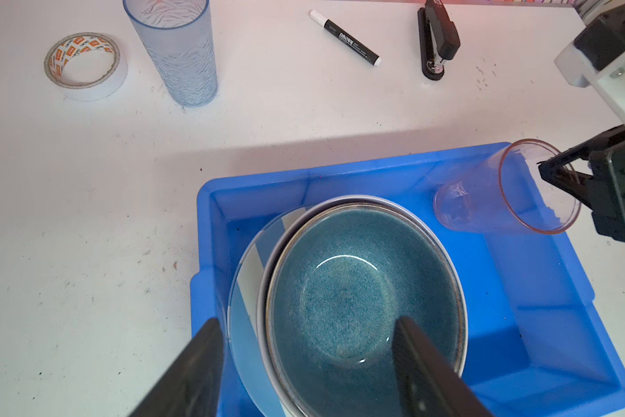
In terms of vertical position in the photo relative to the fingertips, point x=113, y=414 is further down.
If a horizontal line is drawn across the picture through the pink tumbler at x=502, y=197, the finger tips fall below it.
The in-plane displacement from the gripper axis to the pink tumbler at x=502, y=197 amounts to 17.6 cm right and 5.9 cm down.
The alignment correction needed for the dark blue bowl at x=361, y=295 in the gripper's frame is 4.7 cm right and 12.6 cm down.
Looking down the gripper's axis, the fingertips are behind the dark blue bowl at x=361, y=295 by 12.5 cm.
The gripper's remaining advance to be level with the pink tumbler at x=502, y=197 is 16.7 cm.
